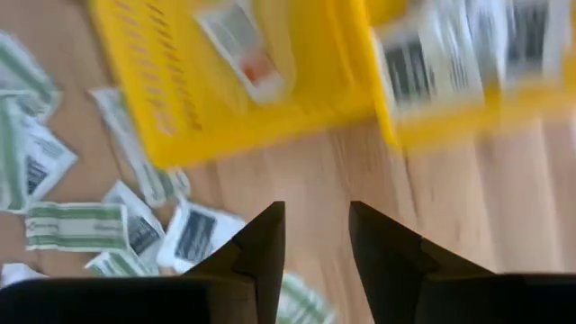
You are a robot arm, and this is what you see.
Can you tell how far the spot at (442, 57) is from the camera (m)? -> 0.165
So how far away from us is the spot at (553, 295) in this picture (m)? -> 0.036
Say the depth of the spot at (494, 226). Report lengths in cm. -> 19.7
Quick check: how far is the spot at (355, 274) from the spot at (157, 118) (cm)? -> 16.1
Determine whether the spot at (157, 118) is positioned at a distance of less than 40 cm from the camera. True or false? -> True.
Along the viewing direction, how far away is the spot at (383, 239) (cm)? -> 7.4
